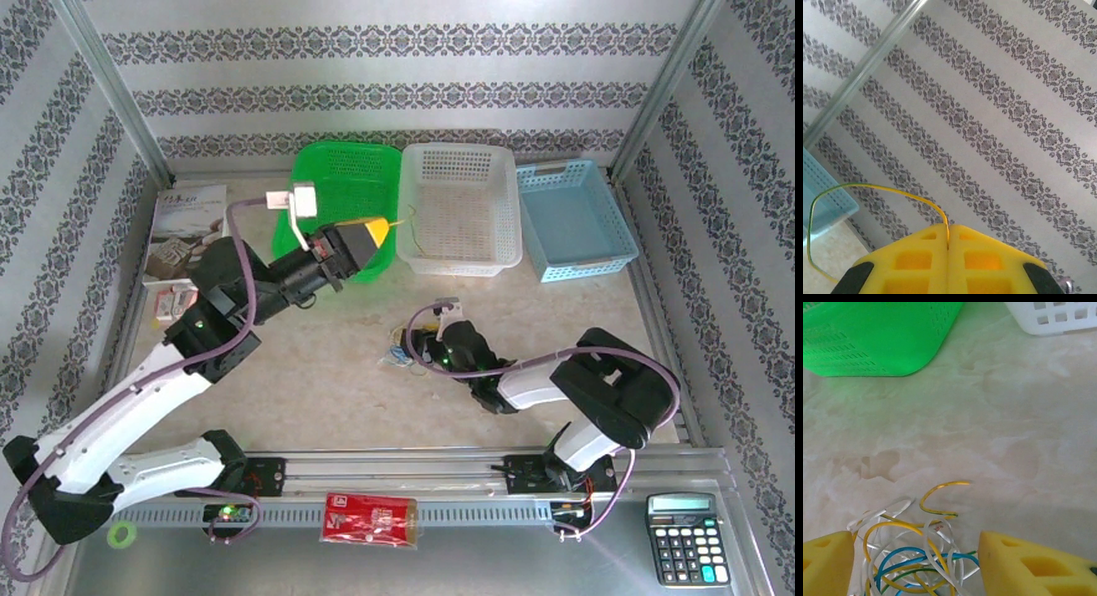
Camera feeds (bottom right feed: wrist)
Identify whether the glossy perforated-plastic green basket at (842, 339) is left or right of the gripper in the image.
left
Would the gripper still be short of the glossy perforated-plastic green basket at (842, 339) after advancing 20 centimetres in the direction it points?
no
